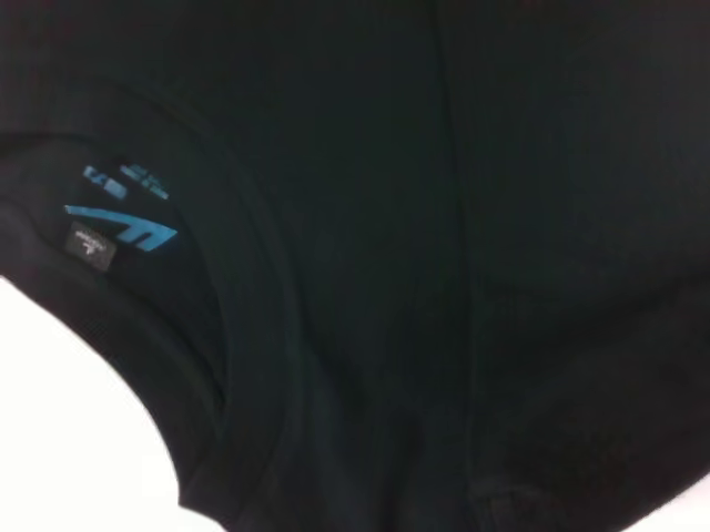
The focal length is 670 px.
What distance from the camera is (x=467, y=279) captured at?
0.722 feet

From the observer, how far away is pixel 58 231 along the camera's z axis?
10.19 inches

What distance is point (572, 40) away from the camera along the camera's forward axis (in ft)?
0.675

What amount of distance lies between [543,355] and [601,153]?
0.065 meters

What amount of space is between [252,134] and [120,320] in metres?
0.086

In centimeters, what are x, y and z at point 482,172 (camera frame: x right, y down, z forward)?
(3.9, -3.1, 21.8)

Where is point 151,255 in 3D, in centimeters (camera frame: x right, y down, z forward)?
(-7.9, -0.5, 25.2)

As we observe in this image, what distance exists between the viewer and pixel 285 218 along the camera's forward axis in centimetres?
23.7

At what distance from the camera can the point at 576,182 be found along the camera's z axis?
0.209 metres

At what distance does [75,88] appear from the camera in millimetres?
259

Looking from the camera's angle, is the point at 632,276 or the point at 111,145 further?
the point at 111,145

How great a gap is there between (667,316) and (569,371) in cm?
3.3

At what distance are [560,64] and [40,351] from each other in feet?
0.704

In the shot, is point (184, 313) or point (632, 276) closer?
point (632, 276)

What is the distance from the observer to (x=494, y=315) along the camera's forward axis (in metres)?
0.217

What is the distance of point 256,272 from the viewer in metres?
0.240

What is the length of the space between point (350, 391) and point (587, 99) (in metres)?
0.122

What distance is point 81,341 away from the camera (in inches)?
10.14

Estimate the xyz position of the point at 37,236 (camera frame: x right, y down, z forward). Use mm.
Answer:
(-125, -12, 261)

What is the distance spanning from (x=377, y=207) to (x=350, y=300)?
0.110ft

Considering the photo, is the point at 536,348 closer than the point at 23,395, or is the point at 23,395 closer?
the point at 536,348
